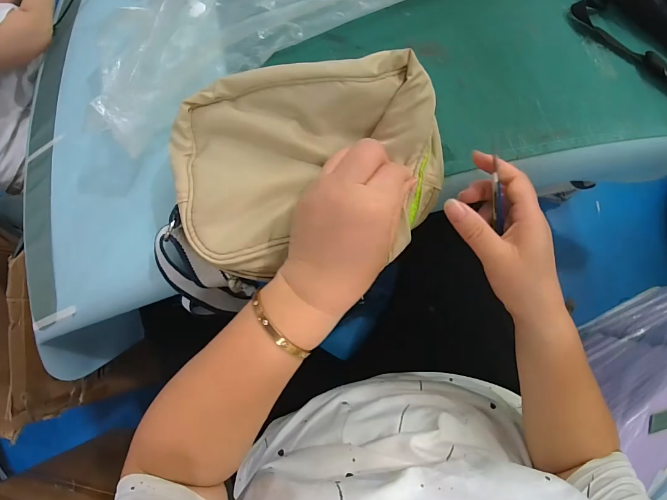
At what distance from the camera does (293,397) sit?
0.541m

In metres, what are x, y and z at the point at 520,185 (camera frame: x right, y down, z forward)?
(0.143, -0.055, 0.265)

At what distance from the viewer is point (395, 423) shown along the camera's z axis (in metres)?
0.331

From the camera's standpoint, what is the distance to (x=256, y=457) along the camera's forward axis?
0.389 meters

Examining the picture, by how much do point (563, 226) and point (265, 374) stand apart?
1.071 meters

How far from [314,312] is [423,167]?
0.147 m

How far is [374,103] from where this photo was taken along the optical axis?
0.281 metres

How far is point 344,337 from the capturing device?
568mm

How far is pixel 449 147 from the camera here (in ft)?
1.049

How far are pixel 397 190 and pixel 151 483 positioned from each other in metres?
0.271

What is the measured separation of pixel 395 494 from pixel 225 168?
10.68 inches

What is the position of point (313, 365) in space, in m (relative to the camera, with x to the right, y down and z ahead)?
(-0.032, 0.174, 0.553)

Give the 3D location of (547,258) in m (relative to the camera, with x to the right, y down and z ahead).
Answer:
(0.162, 0.002, 0.254)

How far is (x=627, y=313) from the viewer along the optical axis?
2.726ft

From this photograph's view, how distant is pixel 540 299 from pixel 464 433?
0.162 m

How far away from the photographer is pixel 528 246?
25.2 centimetres

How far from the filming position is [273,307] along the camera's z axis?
246mm
